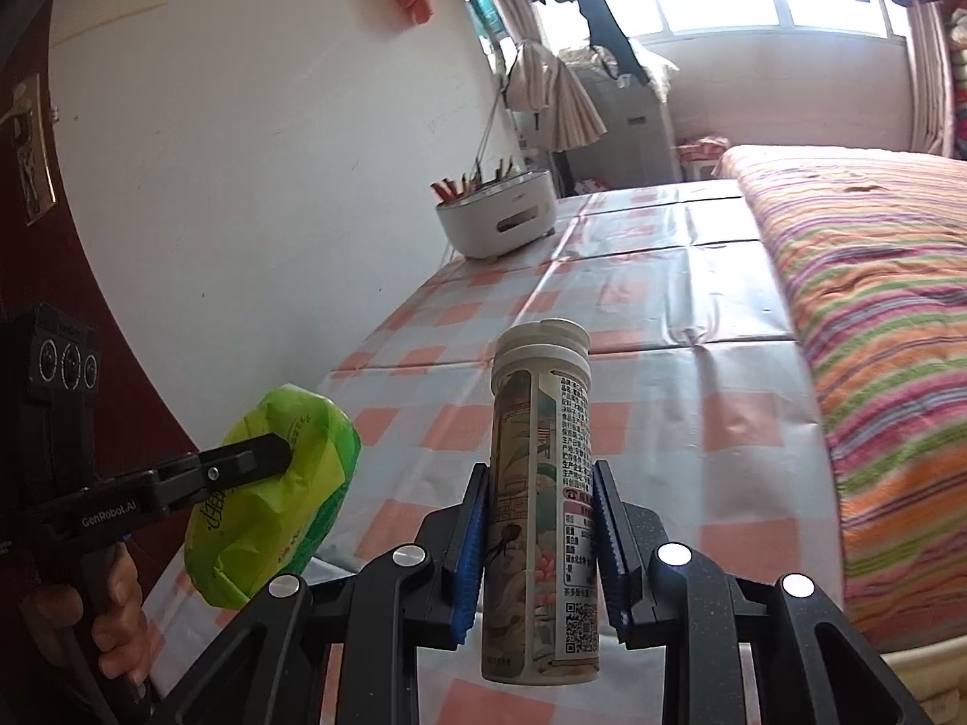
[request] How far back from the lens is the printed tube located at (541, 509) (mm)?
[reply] 100
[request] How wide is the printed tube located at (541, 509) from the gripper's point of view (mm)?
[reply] 29
